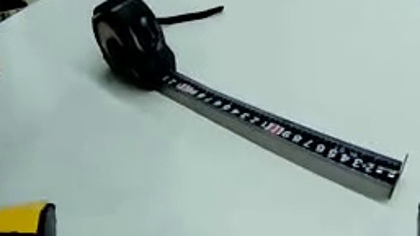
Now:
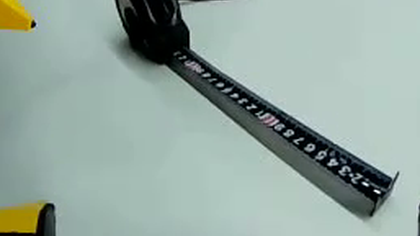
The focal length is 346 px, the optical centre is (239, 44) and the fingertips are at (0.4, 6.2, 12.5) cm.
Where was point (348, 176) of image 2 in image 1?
[362, 167]
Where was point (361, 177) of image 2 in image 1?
[374, 166]
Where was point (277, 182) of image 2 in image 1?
[285, 185]
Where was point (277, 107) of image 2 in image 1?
[279, 116]
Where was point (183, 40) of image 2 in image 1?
[169, 63]
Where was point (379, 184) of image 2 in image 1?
[392, 168]
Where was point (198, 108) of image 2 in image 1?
[197, 128]
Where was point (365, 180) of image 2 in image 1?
[378, 168]
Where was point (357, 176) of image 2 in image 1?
[369, 165]
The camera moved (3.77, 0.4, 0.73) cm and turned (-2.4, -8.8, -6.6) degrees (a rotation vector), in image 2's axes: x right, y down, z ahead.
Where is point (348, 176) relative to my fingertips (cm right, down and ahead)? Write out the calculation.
In image 1: (362, 167)
Lens distortion: noticeable, but triangulation still works here
Corrected for the turn = (362, 167) rotated by (2.4, 8.8, 6.6) degrees = (408, 176)
Parallax in x = 408 - 348 = 60 px
Pixels from centre = 408 - 239 = 169 px
Depth = (focal length × move right - pixels from centre × move ahead) / parallax = (346 × 3.77 - 169 × 0.73) / 60 = (1304.42 - 123.37) / 60 = 1181.05 / 60 = 19.7 cm
Right of the camera ≈ 6.8 cm
Down from the camera ≈ 8.2 cm
From the fingertips = (right, down, depth) - fingertips = (6.8, 8.2, 19.7) - (0.4, 6.2, 12.5) = (6.4, 2.0, 7.2) cm
Between the fingers? no
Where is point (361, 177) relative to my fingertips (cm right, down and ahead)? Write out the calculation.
In image 1: (374, 166)
Lens distortion: noticeable, but triangulation still works here
Corrected for the turn = (374, 166) rotated by (2.4, 8.8, 6.6) degrees = (421, 177)
Parallax in x = 421 - 361 = 60 px
Pixels from centre = 421 - 239 = 182 px
Depth = (focal length × move right - pixels from centre × move ahead) / parallax = (346 × 3.77 - 182 × 0.73) / 60 = (1304.42 - 132.86) / 60 = 1171.56 / 60 = 19.5 cm
Right of the camera ≈ 7.6 cm
Down from the camera ≈ 8.3 cm
From the fingertips = (right, down, depth) - fingertips = (7.6, 8.3, 19.5) - (0.4, 6.2, 12.5) = (7.2, 2.1, 7.0) cm
Between the fingers? no
